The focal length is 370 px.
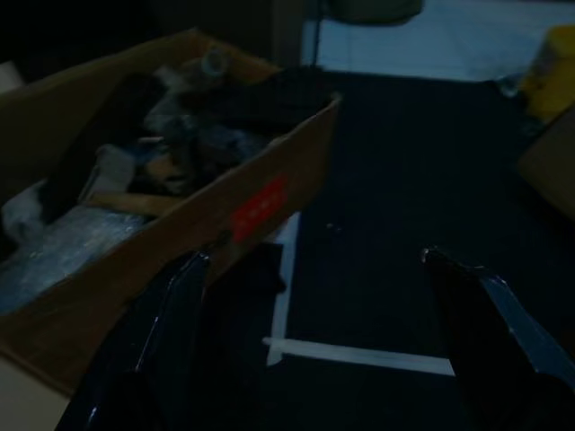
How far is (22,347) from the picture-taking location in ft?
0.980

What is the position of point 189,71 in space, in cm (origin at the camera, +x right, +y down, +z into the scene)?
(-15.3, -21.4, 55.1)

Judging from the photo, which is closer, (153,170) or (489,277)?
(489,277)

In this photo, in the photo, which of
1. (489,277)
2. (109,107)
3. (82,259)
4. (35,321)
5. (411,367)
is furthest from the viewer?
(411,367)

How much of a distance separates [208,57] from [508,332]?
48.2 centimetres

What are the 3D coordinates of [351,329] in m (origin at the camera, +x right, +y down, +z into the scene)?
(0.140, 0.268, 0.864)

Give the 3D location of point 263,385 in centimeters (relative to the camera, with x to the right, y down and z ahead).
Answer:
(-5.9, 36.2, 78.5)

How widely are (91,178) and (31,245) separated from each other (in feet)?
0.339

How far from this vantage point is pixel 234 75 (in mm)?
590

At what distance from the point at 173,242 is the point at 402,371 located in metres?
0.636

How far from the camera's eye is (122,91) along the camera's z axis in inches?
20.71

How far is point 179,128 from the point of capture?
0.412 meters

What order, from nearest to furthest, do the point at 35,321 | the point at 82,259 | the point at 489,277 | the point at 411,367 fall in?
1. the point at 489,277
2. the point at 35,321
3. the point at 82,259
4. the point at 411,367

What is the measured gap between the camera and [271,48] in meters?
0.727

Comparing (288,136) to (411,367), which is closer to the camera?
(288,136)

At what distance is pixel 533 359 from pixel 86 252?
41.5cm

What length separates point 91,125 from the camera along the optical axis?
1.728 ft

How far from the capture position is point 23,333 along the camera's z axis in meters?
0.292

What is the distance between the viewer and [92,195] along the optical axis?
0.443 m

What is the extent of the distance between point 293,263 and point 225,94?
1.804 ft

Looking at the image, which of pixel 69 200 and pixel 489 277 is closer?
pixel 489 277

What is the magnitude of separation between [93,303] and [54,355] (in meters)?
0.058

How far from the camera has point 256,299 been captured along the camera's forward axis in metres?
0.914
